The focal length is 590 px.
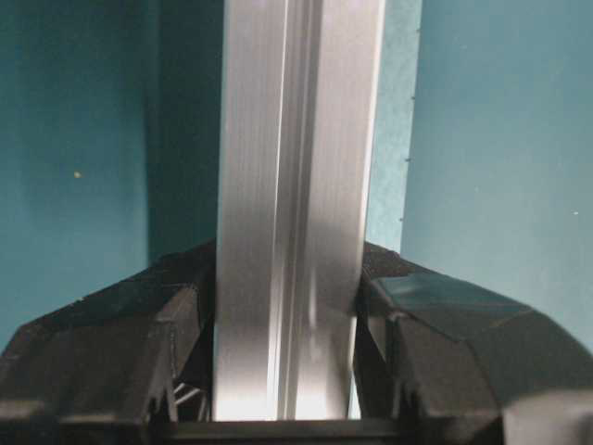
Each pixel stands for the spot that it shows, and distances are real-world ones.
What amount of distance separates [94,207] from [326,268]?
0.349 ft

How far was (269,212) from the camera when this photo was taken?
116 millimetres

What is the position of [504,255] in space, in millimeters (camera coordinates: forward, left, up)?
(199, -74, -12)

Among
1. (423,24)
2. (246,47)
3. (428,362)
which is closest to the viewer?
(428,362)

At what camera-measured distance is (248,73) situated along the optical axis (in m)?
0.111

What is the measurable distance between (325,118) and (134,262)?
11.0cm

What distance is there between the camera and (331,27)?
4.31 inches

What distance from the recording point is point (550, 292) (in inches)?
7.98

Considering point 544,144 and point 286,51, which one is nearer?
point 286,51

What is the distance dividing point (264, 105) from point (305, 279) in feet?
0.116

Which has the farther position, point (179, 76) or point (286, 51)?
point (179, 76)

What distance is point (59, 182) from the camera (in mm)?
193

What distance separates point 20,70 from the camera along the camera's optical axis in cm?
18.5

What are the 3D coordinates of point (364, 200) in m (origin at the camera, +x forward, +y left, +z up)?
(0.117, -0.016, 0.004)

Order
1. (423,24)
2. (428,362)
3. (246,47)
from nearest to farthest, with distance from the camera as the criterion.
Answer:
(428,362) → (246,47) → (423,24)

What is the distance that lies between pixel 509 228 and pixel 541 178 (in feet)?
0.063

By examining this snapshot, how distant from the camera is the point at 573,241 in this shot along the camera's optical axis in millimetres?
198

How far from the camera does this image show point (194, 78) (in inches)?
7.27

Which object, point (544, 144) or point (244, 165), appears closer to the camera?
point (244, 165)

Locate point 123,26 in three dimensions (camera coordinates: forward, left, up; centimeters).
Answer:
(18.0, 5.0, 5.9)

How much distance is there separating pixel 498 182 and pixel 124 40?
0.128 metres

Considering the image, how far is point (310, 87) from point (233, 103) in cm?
1.5

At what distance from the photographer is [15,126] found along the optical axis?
7.43 inches
